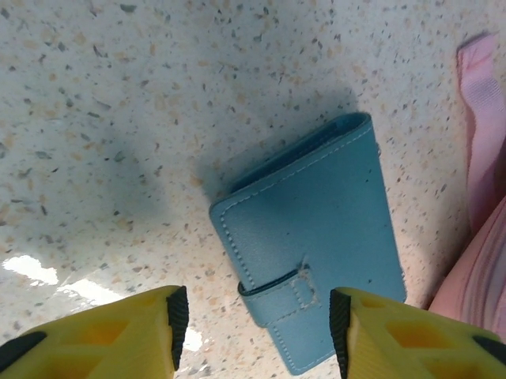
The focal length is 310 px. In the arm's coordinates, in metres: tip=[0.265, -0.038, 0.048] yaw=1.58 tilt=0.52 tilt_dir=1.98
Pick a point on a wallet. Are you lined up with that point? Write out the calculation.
Wallet: pixel (312, 249)
Where the gripper would land: (213, 250)
Offset right in the picture ≈ 0.035 m
Offset up in the picture ≈ 0.002 m
Picture right, in the arm's axes = (cos(yaw), sin(yaw)) = (cos(1.58), sin(1.58)) = (-0.009, 1.000)
Picture up, in the arm's axes = (-sin(yaw), cos(yaw)) = (-1.000, -0.009)
Move = offset right × picture right + offset up × picture up = 0.035 × (-0.009, 1.000) + 0.002 × (-1.000, -0.009) = (-0.002, 0.035) m
New position = tip + move = (0.265, -0.038) + (-0.002, 0.035) = (0.263, -0.003) m
Distance to move = √((-0.002)² + 0.035²) = 0.035 m
Lined up (within 0.02 m)? 0.035 ≥ 0.02, so no
